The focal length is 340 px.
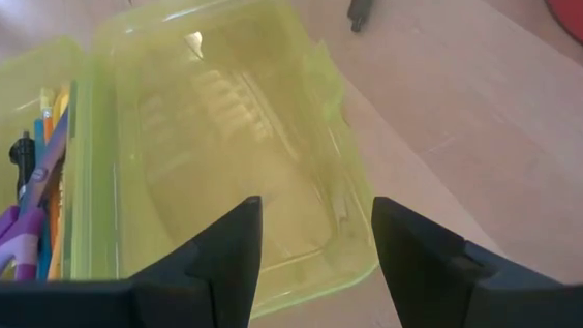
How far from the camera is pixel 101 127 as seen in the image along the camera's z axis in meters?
0.21

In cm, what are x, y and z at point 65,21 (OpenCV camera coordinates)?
(-22.6, -14.3, 32.8)

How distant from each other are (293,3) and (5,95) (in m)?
0.24

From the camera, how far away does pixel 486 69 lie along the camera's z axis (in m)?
0.18

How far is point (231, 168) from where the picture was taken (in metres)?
0.20

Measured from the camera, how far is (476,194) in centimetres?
16.0

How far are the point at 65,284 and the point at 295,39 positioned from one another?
8.65 inches

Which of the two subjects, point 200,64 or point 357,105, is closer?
point 357,105

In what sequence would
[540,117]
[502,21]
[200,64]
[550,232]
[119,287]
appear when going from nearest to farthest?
[119,287] → [550,232] → [540,117] → [502,21] → [200,64]

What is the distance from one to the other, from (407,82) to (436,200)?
0.237ft

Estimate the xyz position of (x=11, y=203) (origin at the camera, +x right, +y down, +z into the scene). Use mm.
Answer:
(-192, 27, 226)

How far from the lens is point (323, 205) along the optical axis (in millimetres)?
178

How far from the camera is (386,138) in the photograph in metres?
0.18

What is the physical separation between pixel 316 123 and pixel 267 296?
99 mm

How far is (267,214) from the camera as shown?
0.607 feet

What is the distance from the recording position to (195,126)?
0.22m

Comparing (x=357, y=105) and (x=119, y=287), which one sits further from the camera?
(x=357, y=105)

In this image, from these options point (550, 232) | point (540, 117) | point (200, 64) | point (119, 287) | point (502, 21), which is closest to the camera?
point (119, 287)

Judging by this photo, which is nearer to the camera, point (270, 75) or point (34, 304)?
point (34, 304)

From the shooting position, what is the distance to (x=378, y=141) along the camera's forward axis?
0.18 meters

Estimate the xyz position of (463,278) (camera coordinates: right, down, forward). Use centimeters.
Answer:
(3.1, 2.1, 6.0)

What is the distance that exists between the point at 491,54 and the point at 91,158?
23.3 cm

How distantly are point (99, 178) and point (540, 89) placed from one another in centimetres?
24.3
